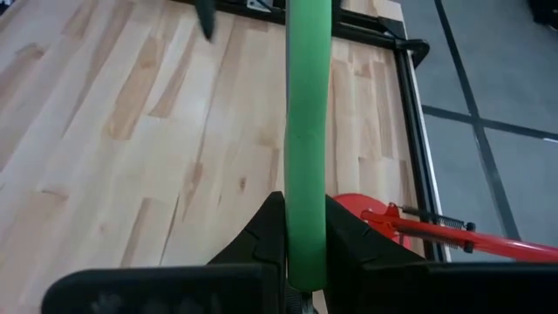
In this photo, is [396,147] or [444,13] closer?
[396,147]

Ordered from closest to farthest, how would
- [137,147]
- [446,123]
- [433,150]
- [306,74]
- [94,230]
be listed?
1. [306,74]
2. [94,230]
3. [137,147]
4. [433,150]
5. [446,123]

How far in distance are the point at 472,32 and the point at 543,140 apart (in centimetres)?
105.0

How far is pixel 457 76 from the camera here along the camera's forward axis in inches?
80.17

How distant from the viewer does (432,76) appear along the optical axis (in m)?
1.979

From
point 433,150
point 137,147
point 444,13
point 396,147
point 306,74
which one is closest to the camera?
point 306,74

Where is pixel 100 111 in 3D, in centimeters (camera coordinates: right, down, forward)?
(-26.6, -6.6, 42.4)

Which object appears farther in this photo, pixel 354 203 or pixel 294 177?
pixel 354 203

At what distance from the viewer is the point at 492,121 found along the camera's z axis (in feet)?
6.178

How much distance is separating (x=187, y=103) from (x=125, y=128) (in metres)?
0.101

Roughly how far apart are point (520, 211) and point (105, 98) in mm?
2021

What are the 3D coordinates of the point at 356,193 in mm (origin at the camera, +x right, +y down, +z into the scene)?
(114, 55, 412)

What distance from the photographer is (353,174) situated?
45.6 cm

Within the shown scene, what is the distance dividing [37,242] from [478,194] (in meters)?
1.878

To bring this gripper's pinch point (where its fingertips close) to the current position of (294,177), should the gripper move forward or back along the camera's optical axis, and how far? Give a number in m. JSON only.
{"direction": "back", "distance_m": 0.031}

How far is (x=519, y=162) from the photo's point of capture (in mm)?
1752

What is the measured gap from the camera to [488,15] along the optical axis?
255.0 cm

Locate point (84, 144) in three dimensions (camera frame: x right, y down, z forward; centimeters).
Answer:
(-27.2, -1.5, 39.5)

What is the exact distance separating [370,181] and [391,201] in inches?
1.70

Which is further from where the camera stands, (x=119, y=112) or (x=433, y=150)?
(x=433, y=150)

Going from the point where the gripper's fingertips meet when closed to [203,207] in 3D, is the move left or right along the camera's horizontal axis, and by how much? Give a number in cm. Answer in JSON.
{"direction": "left", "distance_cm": 11.1}

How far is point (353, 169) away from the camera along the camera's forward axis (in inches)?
18.11

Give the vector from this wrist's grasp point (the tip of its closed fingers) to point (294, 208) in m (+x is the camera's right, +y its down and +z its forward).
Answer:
(-0.006, -0.004, -0.030)

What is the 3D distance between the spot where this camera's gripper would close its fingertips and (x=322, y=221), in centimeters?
3.0

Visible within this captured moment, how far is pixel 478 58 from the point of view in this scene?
2.196m

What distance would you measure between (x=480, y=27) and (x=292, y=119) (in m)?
3.119

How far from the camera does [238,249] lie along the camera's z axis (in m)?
0.063
